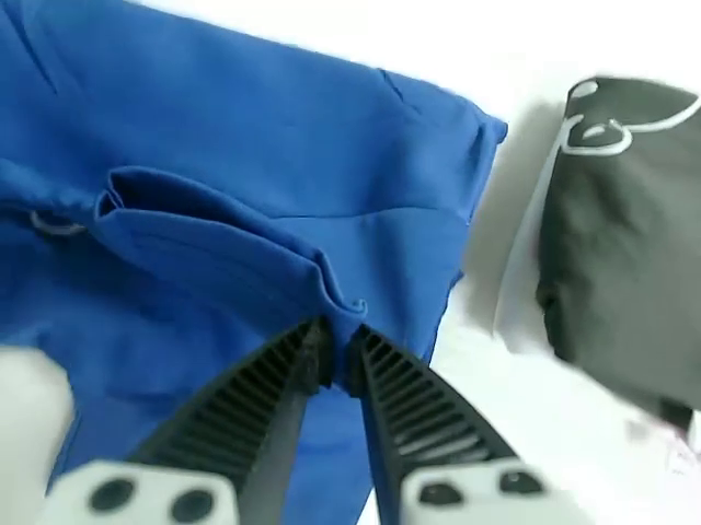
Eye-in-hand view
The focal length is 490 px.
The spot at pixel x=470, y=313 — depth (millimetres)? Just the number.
232
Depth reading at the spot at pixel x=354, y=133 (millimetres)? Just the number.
226
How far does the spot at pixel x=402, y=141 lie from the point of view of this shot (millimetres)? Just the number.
224
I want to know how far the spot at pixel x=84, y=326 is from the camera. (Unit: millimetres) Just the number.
196
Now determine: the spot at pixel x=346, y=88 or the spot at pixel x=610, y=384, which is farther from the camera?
spot at pixel x=346, y=88
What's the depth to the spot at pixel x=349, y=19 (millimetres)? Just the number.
243
